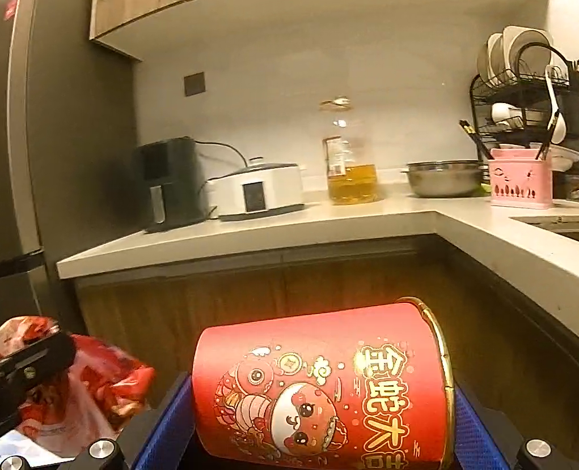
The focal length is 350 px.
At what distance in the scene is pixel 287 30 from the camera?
1194mm

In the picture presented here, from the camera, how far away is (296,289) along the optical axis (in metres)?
0.765

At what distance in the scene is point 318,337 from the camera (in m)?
0.112

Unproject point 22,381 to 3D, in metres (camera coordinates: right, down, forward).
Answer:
(-0.117, 0.056, 0.108)

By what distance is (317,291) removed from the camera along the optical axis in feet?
2.490

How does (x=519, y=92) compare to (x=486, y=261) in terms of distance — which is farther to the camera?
(x=519, y=92)

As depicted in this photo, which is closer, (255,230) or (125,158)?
(255,230)

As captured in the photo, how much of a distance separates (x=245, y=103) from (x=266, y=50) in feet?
0.756

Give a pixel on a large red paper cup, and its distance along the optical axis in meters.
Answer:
(321,387), 0.097 meters

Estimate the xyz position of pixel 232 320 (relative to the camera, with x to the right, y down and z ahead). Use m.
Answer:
(-0.136, 0.197, 0.797)

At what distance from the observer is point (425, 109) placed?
3.845ft

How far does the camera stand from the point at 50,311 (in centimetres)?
77.3

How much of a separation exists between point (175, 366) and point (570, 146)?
1.273 m

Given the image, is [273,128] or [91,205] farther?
[273,128]

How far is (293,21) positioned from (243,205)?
79.0 centimetres

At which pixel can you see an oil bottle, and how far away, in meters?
(350,156), 1.025 meters

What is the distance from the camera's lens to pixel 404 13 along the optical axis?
3.670 feet

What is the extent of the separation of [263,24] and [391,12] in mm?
483

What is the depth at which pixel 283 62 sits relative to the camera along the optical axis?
1.218 m
